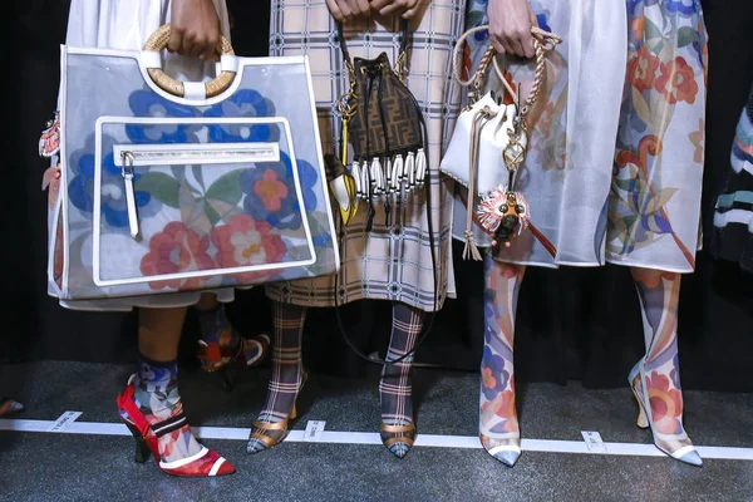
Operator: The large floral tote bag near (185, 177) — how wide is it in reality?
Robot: 42.7 centimeters.
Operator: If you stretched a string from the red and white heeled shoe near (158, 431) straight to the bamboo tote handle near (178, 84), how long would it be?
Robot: 61.1 centimeters.
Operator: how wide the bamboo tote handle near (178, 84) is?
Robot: 14.6 centimeters.
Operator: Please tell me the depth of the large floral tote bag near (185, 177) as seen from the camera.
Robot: 157.3 centimeters.
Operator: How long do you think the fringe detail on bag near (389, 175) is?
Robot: 12.8 centimeters.
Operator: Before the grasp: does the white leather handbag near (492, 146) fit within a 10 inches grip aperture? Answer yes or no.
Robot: Yes.
